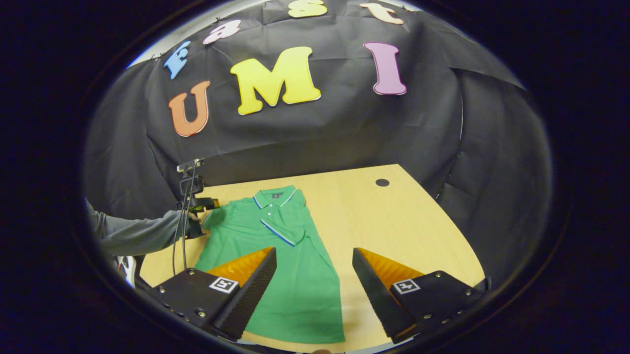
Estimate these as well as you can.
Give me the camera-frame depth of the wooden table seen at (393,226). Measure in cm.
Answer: 38.4 cm
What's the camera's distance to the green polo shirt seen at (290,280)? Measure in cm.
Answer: 28.9 cm
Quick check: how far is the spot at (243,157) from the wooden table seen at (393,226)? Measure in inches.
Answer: 27.0 in
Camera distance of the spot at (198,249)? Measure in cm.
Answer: 37.1 cm
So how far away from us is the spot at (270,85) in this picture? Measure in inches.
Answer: 20.2 in
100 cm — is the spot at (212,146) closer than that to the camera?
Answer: Yes
